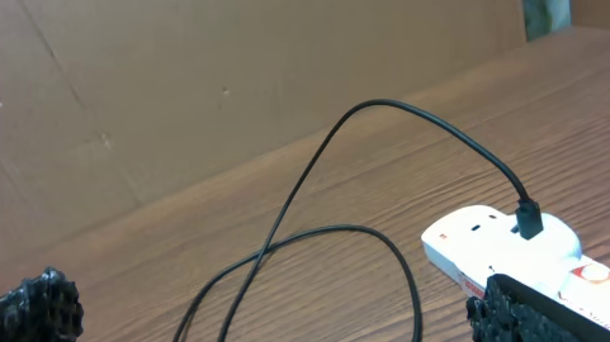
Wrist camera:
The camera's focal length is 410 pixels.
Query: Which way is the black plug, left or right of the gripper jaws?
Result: Right.
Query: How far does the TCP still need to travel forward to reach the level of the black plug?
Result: 0.132 m.
